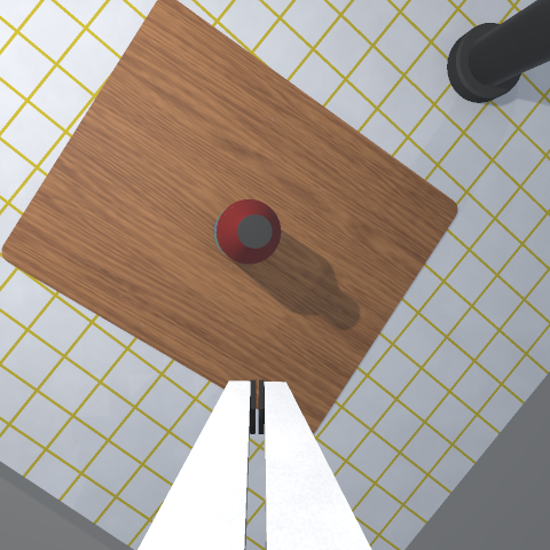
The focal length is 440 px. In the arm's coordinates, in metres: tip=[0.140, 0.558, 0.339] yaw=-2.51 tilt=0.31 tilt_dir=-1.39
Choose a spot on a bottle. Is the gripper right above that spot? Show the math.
Bottle: pixel (248, 232)
Going straight down, the gripper lands at: (216, 282)
Gap right in the picture ≈ 0.020 m
Gap up in the picture ≈ 0.062 m
Picture right, in the arm's axes = (cos(yaw), sin(yaw)) = (cos(-2.51), sin(-2.51)) = (-0.807, -0.590)
Picture up, in the arm's axes = (-sin(yaw), cos(yaw)) = (0.590, -0.807)
Move = gap right * picture right + gap up * picture up = 0.020 * (-0.807, -0.590) + 0.062 * (0.590, -0.807) = (0.020, -0.062) m
Goal = tip + move = (0.140, 0.558) + (0.020, -0.062) = (0.160, 0.496) m
Length of the move = sqrt(0.020^2 + (-0.062)^2) = 0.065 m
Lined up (within 0.02 m)? 0.065 >= 0.02, so no
